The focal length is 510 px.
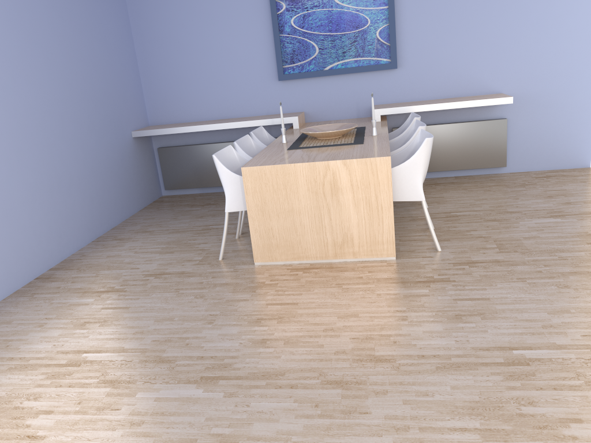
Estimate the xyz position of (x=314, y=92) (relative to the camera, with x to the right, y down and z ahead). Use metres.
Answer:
(0.21, -1.40, 5.54)

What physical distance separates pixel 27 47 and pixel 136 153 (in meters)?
1.78

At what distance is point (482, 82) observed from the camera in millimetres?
5248

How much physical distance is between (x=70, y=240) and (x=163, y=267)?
109 cm

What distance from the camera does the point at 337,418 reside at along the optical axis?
2023mm

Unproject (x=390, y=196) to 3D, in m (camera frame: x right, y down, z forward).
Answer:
(0.63, -0.17, 3.38)

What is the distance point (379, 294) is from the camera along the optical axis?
9.94ft

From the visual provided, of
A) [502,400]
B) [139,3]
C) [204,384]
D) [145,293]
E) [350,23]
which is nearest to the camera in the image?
[502,400]

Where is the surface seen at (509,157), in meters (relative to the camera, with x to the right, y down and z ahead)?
(2.27, -0.68, 5.44)

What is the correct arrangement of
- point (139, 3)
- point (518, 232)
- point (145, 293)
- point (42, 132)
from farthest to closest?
point (139, 3) → point (42, 132) → point (518, 232) → point (145, 293)

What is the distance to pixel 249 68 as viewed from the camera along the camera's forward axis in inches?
219

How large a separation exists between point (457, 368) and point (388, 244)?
4.37ft

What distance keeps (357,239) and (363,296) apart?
58 cm

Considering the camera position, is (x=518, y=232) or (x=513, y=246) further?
(x=518, y=232)

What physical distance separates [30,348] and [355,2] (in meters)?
4.24

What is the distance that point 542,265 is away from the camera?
3.17 metres

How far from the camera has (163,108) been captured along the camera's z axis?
586cm

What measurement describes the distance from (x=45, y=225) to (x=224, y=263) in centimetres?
151

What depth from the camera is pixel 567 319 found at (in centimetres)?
254

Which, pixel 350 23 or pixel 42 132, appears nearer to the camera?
pixel 42 132

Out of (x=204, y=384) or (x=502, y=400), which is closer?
(x=502, y=400)

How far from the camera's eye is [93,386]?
7.94 feet

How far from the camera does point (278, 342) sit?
2.62m
